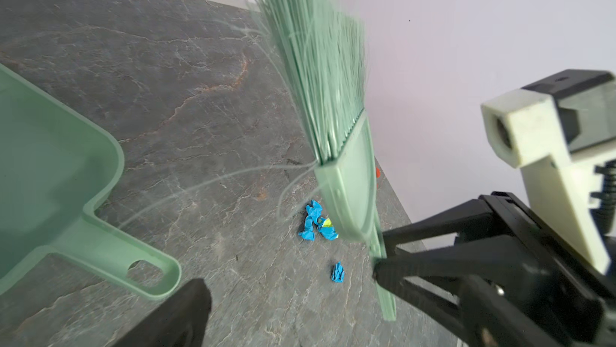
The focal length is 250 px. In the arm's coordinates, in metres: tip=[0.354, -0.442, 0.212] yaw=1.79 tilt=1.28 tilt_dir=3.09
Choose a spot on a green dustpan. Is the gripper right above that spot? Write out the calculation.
Green dustpan: at (42, 161)
Spot straight below the gripper: (167, 344)
Offset right in the picture ≈ -0.132 m
Offset up in the picture ≈ 0.102 m
Picture right, in the arm's axes = (cos(yaw), sin(yaw)) = (cos(1.79), sin(1.79)) = (-0.217, 0.976)
Picture up, in the arm's axes = (-sin(yaw), cos(yaw)) = (-0.976, -0.217)
Move = offset right * picture right + offset up * picture up = -0.132 * (-0.217, 0.976) + 0.102 * (-0.976, -0.217) = (-0.071, -0.151) m
New position = tip + move = (0.354, -0.442) + (-0.071, -0.151) = (0.283, -0.593) m
Length of the move = sqrt((-0.071)^2 + (-0.151)^2) = 0.167 m
Lined up (within 0.02 m)? 0.167 >= 0.02, so no
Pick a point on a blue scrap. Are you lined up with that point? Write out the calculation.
Blue scrap: at (337, 272)
Spot straight below the gripper: (167, 344)
Offset right in the picture ≈ 0.182 m
Offset up in the picture ≈ 0.084 m
Picture right, in the arm's axes = (cos(yaw), sin(yaw)) = (cos(1.79), sin(1.79)) = (-0.217, 0.976)
Picture up, in the arm's axes = (-sin(yaw), cos(yaw)) = (-0.976, -0.217)
Move = offset right * picture right + offset up * picture up = 0.182 * (-0.217, 0.976) + 0.084 * (-0.976, -0.217) = (-0.121, 0.159) m
New position = tip + move = (0.354, -0.442) + (-0.121, 0.159) = (0.233, -0.283) m
Length of the move = sqrt((-0.121)^2 + 0.159^2) = 0.200 m
Lined up (within 0.02 m)? 0.200 >= 0.02, so no
